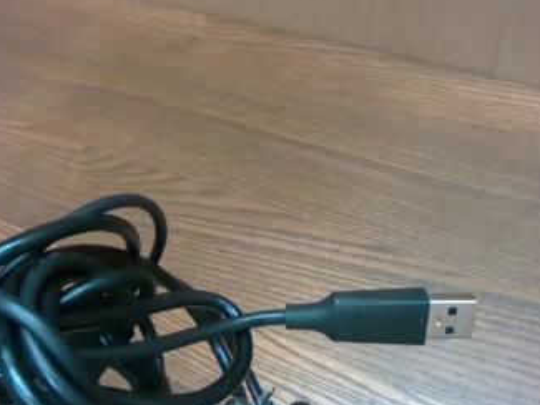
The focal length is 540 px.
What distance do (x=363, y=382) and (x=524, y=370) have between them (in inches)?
5.16

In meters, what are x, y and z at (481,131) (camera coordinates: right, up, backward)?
(0.225, 0.075, -0.572)

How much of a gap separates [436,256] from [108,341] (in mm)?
420

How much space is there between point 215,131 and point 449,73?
279 millimetres

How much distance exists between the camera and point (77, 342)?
11.7 centimetres

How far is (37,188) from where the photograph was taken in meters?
0.607

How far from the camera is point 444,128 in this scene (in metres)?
0.581

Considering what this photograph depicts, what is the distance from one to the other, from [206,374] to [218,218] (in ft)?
0.529

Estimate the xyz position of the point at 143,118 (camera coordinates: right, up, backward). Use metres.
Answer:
(-0.149, 0.099, -0.648)

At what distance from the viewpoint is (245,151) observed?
59.9 centimetres

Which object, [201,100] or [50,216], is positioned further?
[201,100]

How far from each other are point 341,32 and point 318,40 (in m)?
0.033

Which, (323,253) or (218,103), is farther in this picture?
(218,103)

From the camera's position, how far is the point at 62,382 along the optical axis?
102 millimetres

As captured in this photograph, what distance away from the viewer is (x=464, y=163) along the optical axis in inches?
21.72

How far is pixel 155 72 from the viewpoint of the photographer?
693mm

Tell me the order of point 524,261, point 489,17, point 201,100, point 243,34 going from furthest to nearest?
point 243,34 → point 201,100 → point 489,17 → point 524,261

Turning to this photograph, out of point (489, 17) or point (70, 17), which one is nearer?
point (489, 17)

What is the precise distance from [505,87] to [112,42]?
503 mm

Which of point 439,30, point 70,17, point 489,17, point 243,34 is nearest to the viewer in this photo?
point 489,17

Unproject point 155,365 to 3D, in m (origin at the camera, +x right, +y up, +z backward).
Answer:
(-0.027, -0.038, -0.124)

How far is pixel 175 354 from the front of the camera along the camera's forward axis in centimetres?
47.3

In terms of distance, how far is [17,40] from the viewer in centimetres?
76.9
